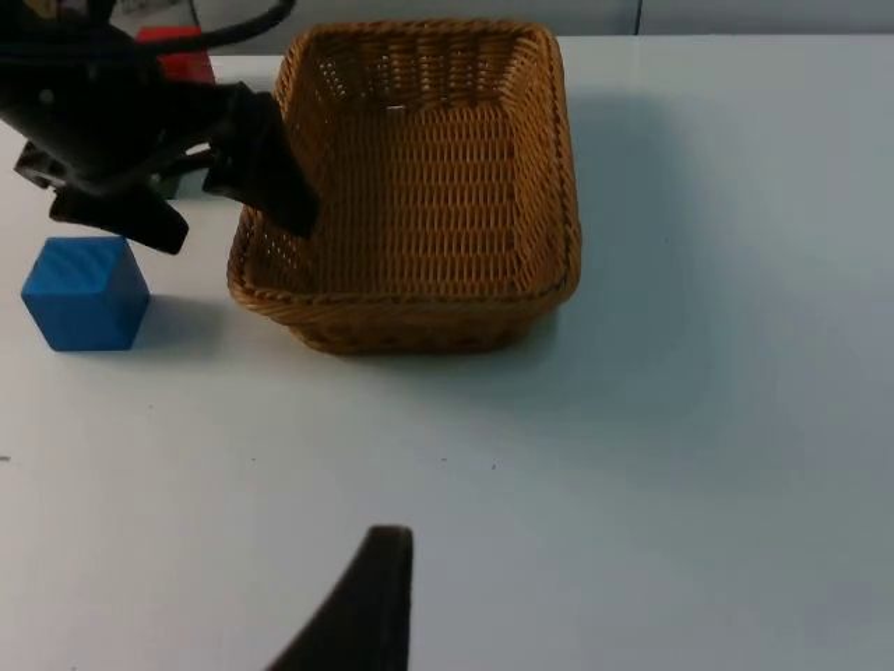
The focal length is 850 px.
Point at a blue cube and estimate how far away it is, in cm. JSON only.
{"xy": [85, 294], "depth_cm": 49.4}
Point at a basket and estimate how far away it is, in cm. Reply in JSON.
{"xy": [426, 126], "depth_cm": 66.5}
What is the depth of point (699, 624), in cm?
40.2
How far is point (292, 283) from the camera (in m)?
0.532
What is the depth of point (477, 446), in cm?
47.2
